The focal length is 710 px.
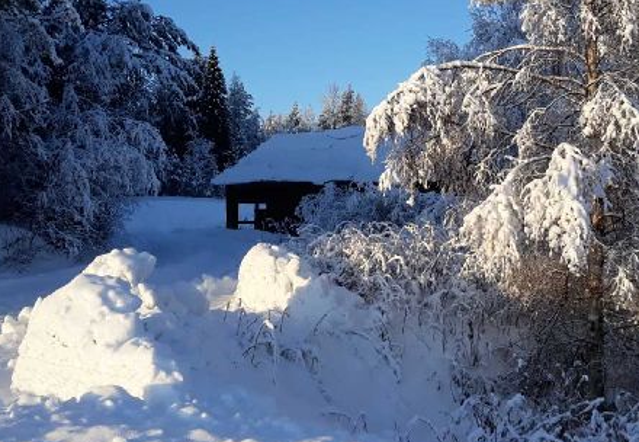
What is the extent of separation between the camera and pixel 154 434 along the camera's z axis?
16.0ft

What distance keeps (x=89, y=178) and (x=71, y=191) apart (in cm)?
95

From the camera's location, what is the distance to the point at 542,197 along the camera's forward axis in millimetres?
6553

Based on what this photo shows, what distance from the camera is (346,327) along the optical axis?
888 cm

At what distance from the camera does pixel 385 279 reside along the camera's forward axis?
9.76m

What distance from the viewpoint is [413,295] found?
972cm

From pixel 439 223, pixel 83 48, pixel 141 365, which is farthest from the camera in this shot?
pixel 83 48

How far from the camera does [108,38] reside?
58.8 feet

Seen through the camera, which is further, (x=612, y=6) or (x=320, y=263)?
(x=320, y=263)

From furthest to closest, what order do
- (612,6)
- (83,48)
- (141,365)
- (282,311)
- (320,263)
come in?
(83,48) → (320,263) → (282,311) → (612,6) → (141,365)

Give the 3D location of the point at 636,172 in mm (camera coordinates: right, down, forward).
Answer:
(3310, -507, 7267)

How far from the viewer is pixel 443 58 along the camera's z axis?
2525 centimetres

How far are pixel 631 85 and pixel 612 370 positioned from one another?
3553 millimetres

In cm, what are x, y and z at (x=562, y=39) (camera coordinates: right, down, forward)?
(282, -209, 802)

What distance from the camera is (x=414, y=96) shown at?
286 inches

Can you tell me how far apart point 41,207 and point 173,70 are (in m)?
5.44

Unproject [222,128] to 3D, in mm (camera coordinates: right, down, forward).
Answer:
(-6438, -6174, 47256)

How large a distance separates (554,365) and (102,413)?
17.5 feet

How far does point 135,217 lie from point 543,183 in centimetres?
2847

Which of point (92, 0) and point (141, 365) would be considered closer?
point (141, 365)

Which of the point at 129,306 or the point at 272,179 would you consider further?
the point at 272,179

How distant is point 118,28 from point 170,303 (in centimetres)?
1341

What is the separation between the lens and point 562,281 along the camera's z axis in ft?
26.0
